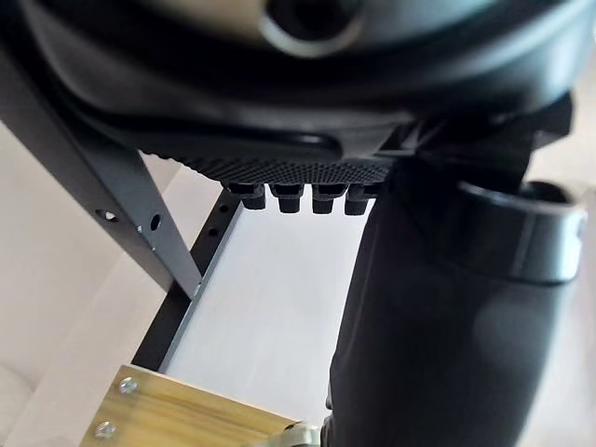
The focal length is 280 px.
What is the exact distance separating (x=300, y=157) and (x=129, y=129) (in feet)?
0.112

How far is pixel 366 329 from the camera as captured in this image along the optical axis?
0.058 meters

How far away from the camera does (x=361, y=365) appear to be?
2.30 inches

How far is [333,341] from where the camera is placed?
264 mm

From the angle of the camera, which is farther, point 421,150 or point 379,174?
point 379,174

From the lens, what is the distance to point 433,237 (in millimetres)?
51

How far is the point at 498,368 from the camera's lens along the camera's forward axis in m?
0.049

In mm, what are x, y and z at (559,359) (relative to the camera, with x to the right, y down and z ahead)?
(272, 134, 296)

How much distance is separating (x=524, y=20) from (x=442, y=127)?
0.056ft

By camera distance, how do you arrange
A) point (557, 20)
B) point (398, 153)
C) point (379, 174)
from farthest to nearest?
point (379, 174)
point (398, 153)
point (557, 20)

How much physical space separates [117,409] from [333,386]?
0.186 meters

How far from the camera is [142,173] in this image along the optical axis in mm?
99

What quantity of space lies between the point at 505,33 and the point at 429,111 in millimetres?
13

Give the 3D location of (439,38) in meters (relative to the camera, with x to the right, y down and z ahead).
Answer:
(0.018, -0.028, 0.039)

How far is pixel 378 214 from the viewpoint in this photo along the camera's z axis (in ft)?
0.199

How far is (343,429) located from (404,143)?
6.4 cm

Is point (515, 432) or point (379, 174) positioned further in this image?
point (379, 174)

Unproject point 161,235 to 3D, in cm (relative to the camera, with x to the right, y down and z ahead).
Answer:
(-6.5, -0.1, 12.2)

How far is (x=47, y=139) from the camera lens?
68 millimetres

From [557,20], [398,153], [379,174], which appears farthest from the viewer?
[379,174]

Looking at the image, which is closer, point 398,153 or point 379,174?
point 398,153

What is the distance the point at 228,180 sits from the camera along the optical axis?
9.1cm
